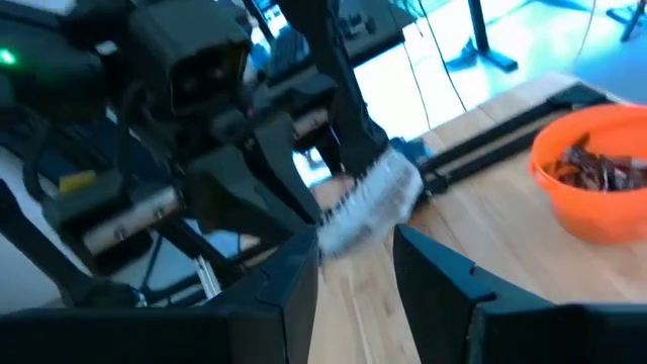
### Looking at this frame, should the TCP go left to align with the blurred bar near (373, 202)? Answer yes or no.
No

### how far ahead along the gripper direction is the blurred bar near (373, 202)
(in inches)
About 2.0 inches

